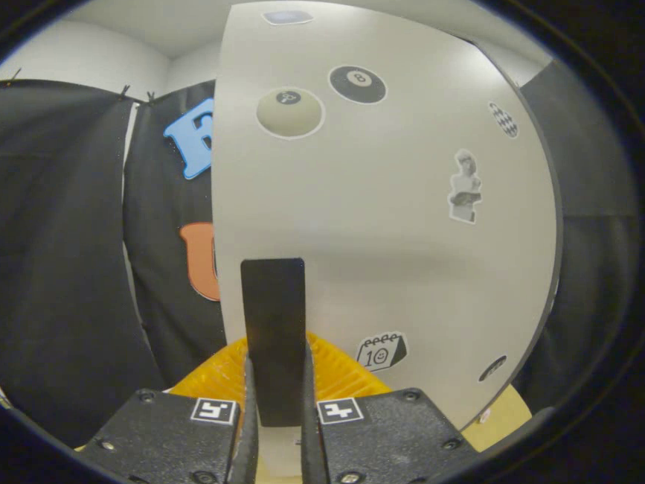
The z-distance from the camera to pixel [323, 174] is 17.3 centimetres.
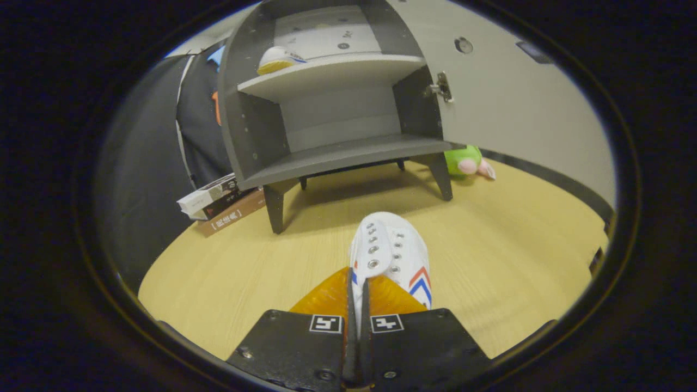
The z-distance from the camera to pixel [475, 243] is 22.0 centimetres.
